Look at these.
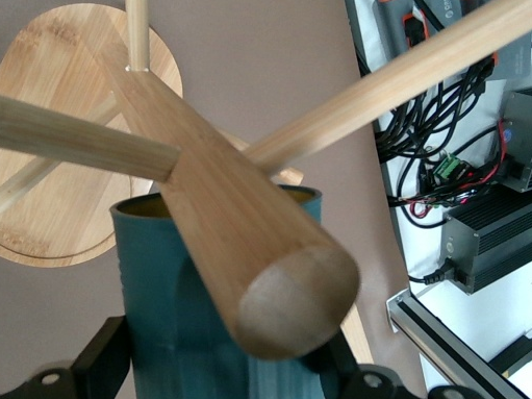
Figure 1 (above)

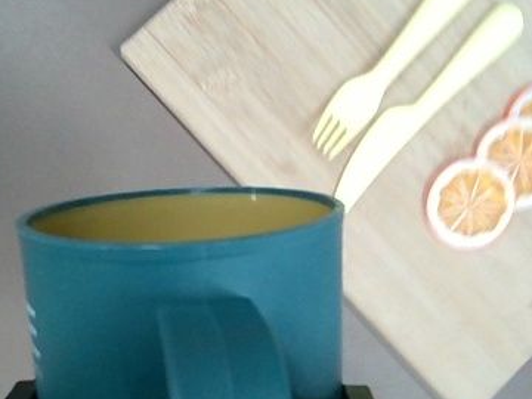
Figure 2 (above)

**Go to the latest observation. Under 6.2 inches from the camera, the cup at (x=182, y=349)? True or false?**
True

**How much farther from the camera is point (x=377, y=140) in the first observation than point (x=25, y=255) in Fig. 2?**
12.6 inches

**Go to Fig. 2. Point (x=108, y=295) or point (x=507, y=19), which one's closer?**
Point (x=108, y=295)

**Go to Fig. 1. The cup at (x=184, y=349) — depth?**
Approximately 4.2 inches

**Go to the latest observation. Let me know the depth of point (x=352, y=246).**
Approximately 14.3 inches

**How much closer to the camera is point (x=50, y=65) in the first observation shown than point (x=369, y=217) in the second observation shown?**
3.5 inches

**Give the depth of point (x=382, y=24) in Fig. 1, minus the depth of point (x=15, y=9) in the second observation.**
2.2 inches

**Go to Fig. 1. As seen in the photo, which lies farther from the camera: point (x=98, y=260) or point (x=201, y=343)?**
Point (x=98, y=260)

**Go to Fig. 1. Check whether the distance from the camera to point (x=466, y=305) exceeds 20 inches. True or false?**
True

